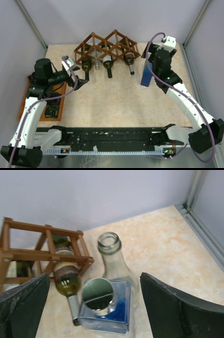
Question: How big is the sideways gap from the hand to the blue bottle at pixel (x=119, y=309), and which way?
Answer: Looks like 2.6 cm right.

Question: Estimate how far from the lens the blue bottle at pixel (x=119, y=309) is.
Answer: 17.0 cm.

